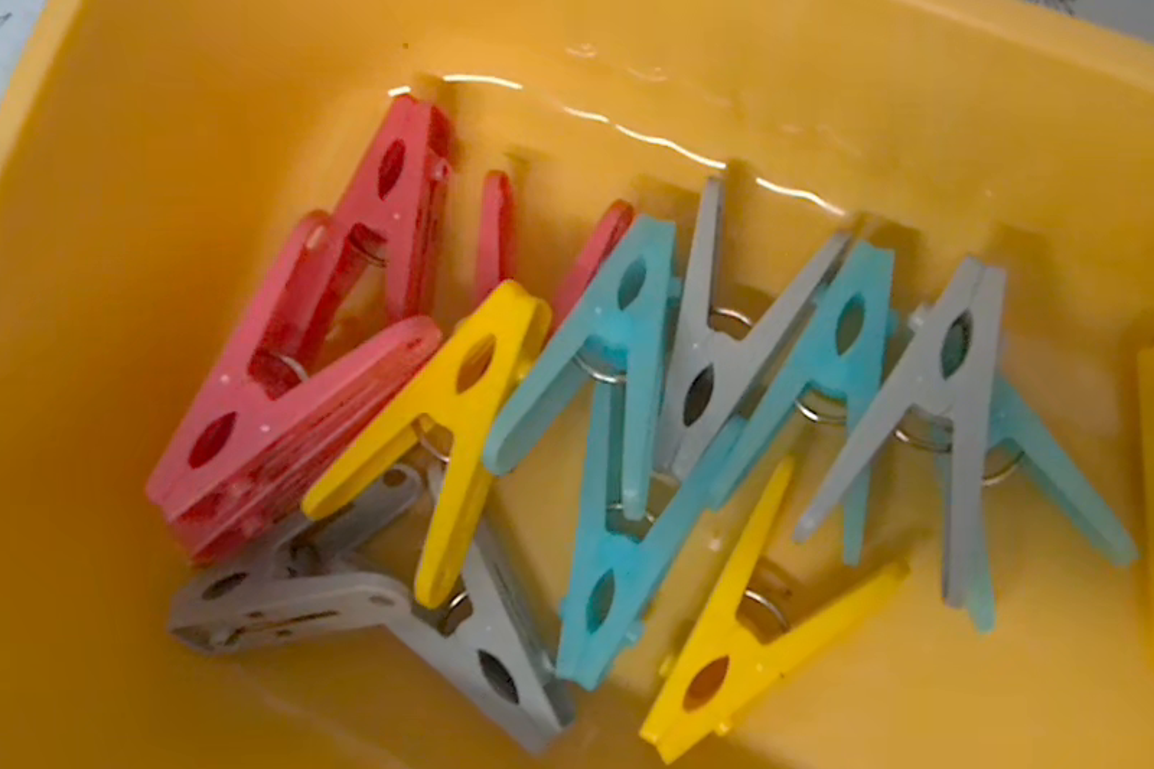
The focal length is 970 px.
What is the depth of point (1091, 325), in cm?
18.8
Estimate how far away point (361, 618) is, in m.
0.185
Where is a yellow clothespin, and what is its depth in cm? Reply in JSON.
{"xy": [726, 668], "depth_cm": 18.4}
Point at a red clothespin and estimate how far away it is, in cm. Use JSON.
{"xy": [274, 416], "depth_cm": 18.3}
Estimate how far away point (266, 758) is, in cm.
18.7
